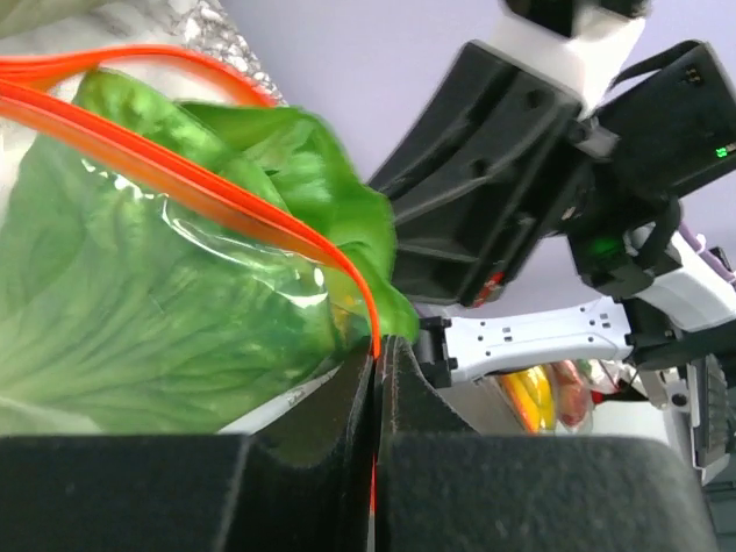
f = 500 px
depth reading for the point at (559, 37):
19.8 cm
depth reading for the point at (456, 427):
7.9 cm
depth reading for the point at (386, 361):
11.9 cm
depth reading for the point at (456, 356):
53.5 cm
